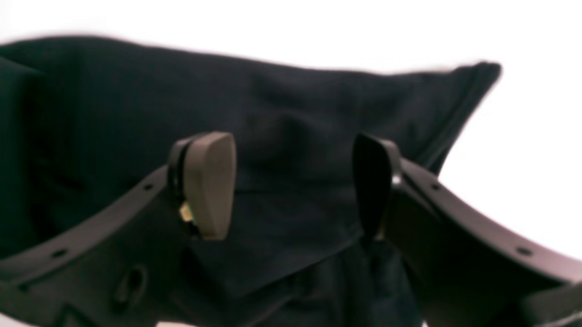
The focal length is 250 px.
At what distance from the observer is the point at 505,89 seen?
0.19m

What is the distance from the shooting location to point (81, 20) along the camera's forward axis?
24.0 cm

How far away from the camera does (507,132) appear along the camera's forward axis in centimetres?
18.6

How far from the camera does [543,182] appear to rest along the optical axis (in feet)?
0.59

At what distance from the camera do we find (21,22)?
252 mm
